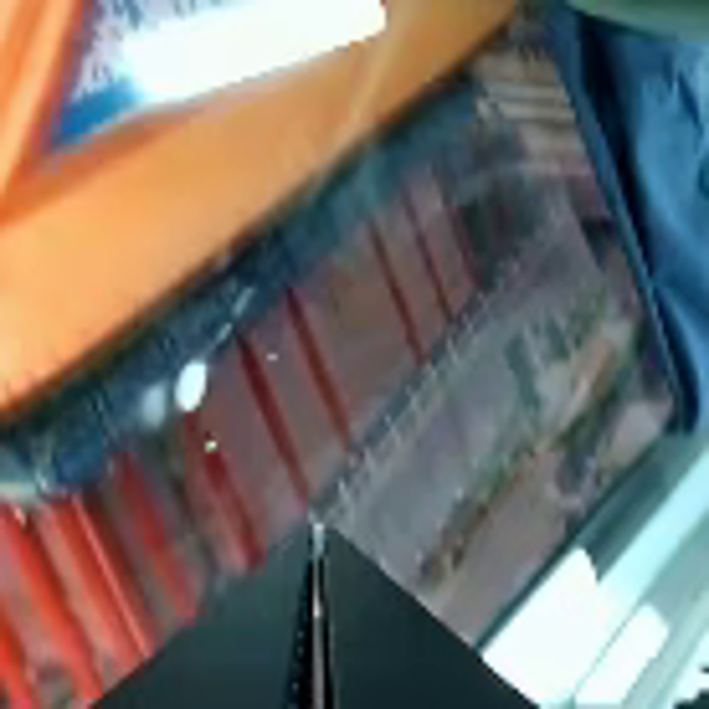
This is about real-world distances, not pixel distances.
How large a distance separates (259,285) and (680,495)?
46.4 cm

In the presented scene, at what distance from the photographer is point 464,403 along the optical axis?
0.759 m

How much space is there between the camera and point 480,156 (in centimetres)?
81.7

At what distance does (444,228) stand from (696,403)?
316mm

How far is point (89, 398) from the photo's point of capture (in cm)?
53.4

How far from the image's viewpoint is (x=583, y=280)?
897 millimetres

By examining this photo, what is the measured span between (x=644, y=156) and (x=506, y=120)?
0.146 metres

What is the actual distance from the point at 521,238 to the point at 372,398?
0.209 m

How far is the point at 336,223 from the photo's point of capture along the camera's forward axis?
690mm

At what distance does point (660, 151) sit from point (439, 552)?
0.410m

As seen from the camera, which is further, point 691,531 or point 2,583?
point 691,531

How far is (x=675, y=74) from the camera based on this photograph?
0.981m

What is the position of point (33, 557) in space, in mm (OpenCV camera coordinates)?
(-132, 83, 500)

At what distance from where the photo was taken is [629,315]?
3.091 feet

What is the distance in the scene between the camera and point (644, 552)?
899 millimetres

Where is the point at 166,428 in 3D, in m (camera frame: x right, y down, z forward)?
(-0.087, 0.034, 0.568)

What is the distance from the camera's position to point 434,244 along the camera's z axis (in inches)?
29.95

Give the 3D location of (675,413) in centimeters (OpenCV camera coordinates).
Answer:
(25.2, 4.7, 97.8)

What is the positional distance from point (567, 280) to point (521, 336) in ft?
0.269

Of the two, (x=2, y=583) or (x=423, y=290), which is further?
(x=423, y=290)

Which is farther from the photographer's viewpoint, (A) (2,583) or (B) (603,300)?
(B) (603,300)
